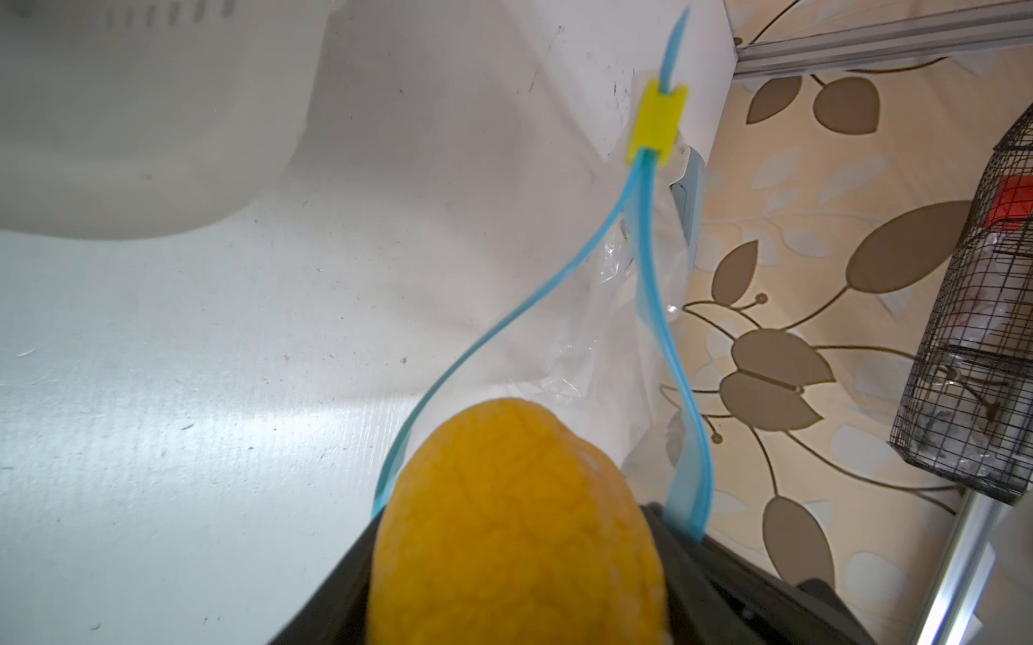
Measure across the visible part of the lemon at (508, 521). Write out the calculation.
Real span ≈ 5.1 cm
Edge pixels: (381, 521), (645, 521)
Span in the image = 645 − 381 = 264 px
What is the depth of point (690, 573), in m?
0.070
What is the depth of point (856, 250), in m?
0.522
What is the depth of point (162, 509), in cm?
17.1
